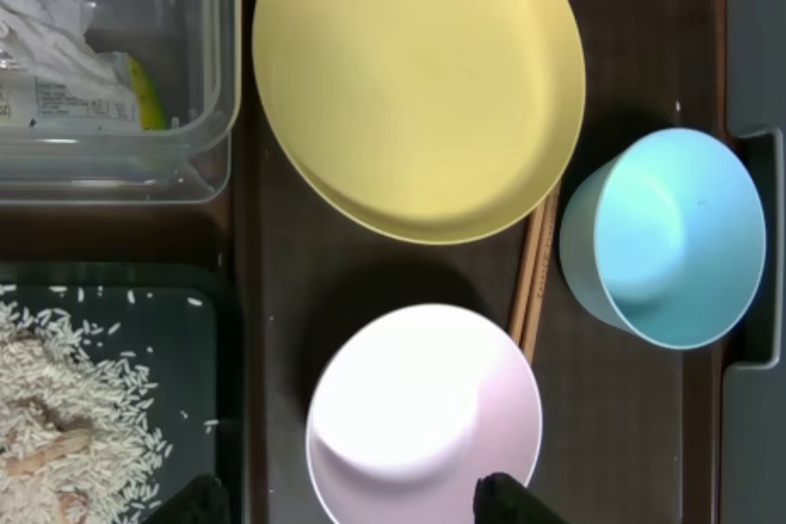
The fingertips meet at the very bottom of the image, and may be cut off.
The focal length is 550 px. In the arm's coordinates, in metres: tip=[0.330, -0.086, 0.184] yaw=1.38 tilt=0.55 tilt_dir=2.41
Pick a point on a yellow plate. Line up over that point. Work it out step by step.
Yellow plate: pixel (424, 91)
Where the gripper would land: (230, 376)
Error right in the image ≈ 0.102 m
Error up in the image ≈ 0.155 m
Image right, in the arm's axes = (cos(yaw), sin(yaw)) = (cos(1.38), sin(1.38)) = (0.190, 0.982)
Image up, in the arm's axes = (-sin(yaw), cos(yaw)) = (-0.982, 0.190)
Move = error right · image right + error up · image up = 0.102 · (0.190, 0.982) + 0.155 · (-0.982, 0.190) = (-0.133, 0.130) m
Target = tip + move = (0.330, -0.086) + (-0.133, 0.130) = (0.197, 0.044) m
Length of the move = √((-0.133)² + 0.130²) = 0.186 m
Lined up before the move (within 0.02 m)? 0.186 ≥ 0.02, so no
